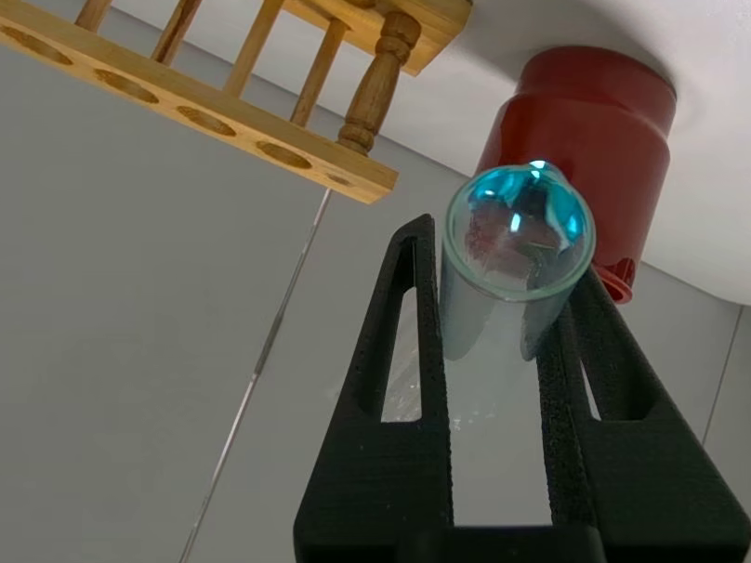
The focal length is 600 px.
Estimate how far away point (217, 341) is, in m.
0.412
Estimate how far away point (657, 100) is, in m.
0.240
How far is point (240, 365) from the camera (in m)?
0.417
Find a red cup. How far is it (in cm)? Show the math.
Position in the image: (585, 116)
Opposite edges: (487, 141), (660, 189)
Size in the image = sqrt((660 - 487)^2 + (189 - 141)^2) = 180 px
Actual size ≈ 7.4 cm
Distance from the camera = focal length * actual size / size in the image = 600 * 7.4 / 180 = 24.7 cm
